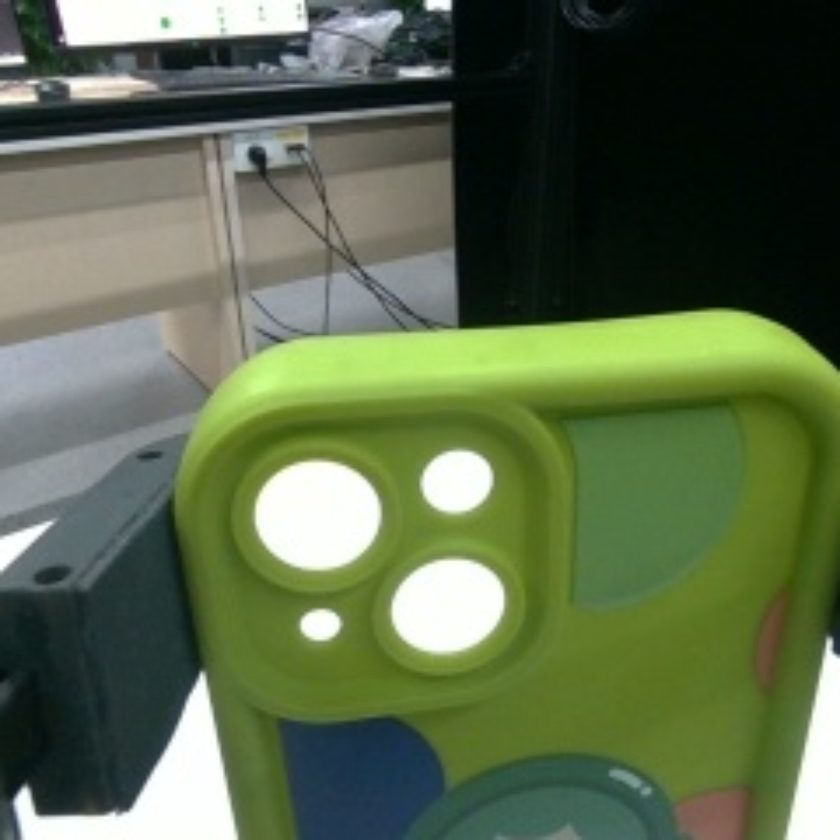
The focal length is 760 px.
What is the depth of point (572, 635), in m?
0.08
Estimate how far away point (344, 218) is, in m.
1.77
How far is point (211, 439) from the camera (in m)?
0.07
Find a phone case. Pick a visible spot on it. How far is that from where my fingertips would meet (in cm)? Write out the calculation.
Where the fingertips would meet: pixel (517, 471), depth ≈ 11.4 cm
Phone case: pixel (512, 519), depth ≈ 7.8 cm
Forward = object depth − fingertip depth = 7.8 − 11.4 = -3.6 cm
Right of the fingertips ≈ -0.4 cm
Down from the fingertips ≈ 0.3 cm
Straight-line distance = √(forward² + right² + down²) = √((-3.6)² + (-0.4)² + 0.3²) = 3.6 cm
